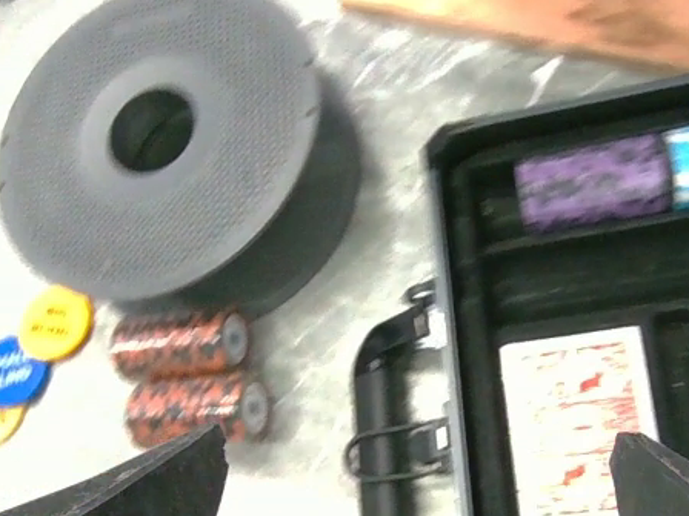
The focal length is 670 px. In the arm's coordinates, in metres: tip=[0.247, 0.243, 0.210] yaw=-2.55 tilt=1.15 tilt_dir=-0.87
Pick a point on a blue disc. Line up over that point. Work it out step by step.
Blue disc: pixel (9, 373)
Where the gripper would land: (518, 494)
Error right in the image: about -0.321 m
Error up in the image: about 0.080 m
Image right, in the arm's axes = (cos(yaw), sin(yaw)) = (cos(-2.55), sin(-2.55)) = (-0.830, -0.558)
Image up, in the arm's axes = (-sin(yaw), cos(yaw)) = (0.558, -0.830)
Move = error right * image right + error up * image up = -0.321 * (-0.830, -0.558) + 0.080 * (0.558, -0.830) = (0.311, 0.113) m
Goal = tip + move = (0.247, 0.243) + (0.311, 0.113) = (0.558, 0.356) m
Length of the move = sqrt(0.311^2 + 0.113^2) = 0.331 m
Lined up to begin with (within 0.02 m)? 0.331 >= 0.02, so no
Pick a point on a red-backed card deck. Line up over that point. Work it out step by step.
Red-backed card deck: pixel (575, 381)
Where the gripper would land: (518, 494)
Error right in the image: about 0.028 m
Error up in the image: about 0.053 m
Image right, in the arm's axes = (cos(yaw), sin(yaw)) = (cos(-2.55), sin(-2.55)) = (-0.830, -0.558)
Image up, in the arm's axes = (-sin(yaw), cos(yaw)) = (0.558, -0.830)
Move = error right * image right + error up * image up = 0.028 * (-0.830, -0.558) + 0.053 * (0.558, -0.830) = (0.006, -0.060) m
Goal = tip + move = (0.247, 0.243) + (0.006, -0.060) = (0.253, 0.183) m
Length of the move = sqrt(0.006^2 + (-0.060)^2) = 0.060 m
Lined up to begin with (within 0.02 m)? 0.060 >= 0.02, so no
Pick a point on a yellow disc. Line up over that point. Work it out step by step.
Yellow disc: pixel (56, 323)
Where the gripper would land: (518, 494)
Error right in the image: about -0.294 m
Error up in the image: about 0.112 m
Image right, in the arm's axes = (cos(yaw), sin(yaw)) = (cos(-2.55), sin(-2.55)) = (-0.830, -0.558)
Image up, in the arm's axes = (-sin(yaw), cos(yaw)) = (0.558, -0.830)
Move = error right * image right + error up * image up = -0.294 * (-0.830, -0.558) + 0.112 * (0.558, -0.830) = (0.307, 0.071) m
Goal = tip + move = (0.247, 0.243) + (0.307, 0.071) = (0.554, 0.314) m
Length of the move = sqrt(0.307^2 + 0.071^2) = 0.315 m
Lined up to begin with (within 0.02 m)? 0.315 >= 0.02, so no
